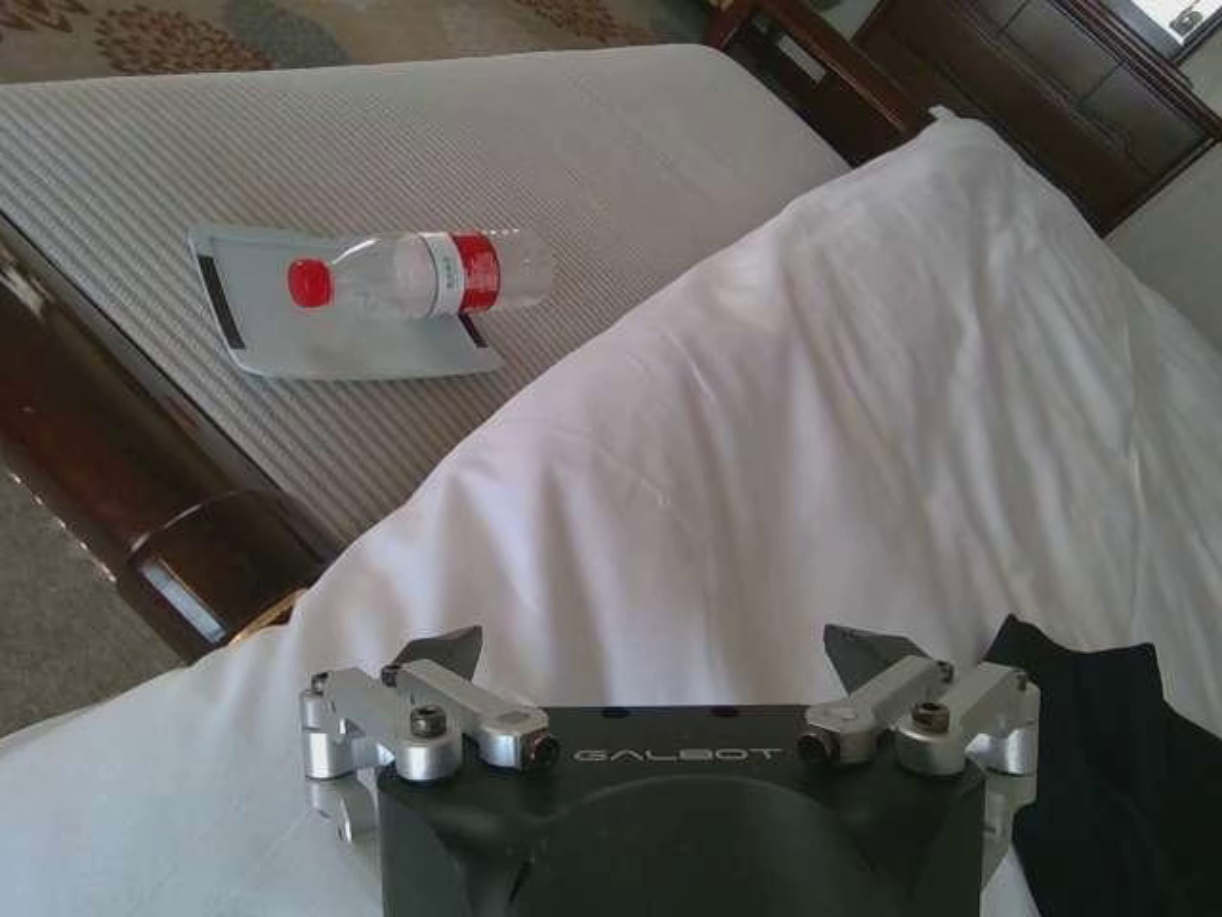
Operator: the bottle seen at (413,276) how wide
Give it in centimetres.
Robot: ~6.2 cm
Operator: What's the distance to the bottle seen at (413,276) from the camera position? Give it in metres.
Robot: ~0.548 m
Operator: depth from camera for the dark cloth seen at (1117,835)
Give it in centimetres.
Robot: ~32.2 cm
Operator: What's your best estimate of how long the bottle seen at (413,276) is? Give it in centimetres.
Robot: ~20.9 cm
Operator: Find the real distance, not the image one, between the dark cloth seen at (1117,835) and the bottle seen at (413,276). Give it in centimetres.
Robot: ~52.3 cm
